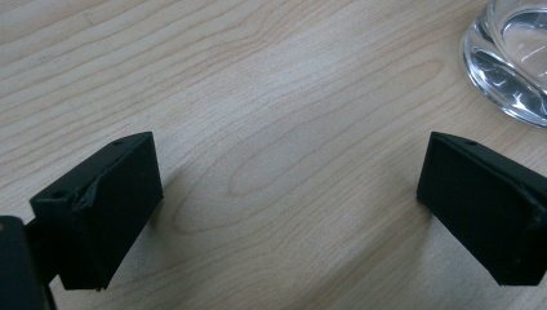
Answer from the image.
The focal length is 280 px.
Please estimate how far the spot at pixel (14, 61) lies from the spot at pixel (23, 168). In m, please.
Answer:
0.053 metres
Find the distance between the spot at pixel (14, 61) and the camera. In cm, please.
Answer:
12.1 centimetres
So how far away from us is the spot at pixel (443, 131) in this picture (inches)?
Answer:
4.4 inches
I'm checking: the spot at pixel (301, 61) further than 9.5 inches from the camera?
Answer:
no
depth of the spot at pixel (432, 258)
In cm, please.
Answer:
9.5 centimetres
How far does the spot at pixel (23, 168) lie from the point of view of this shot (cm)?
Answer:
10.4 centimetres
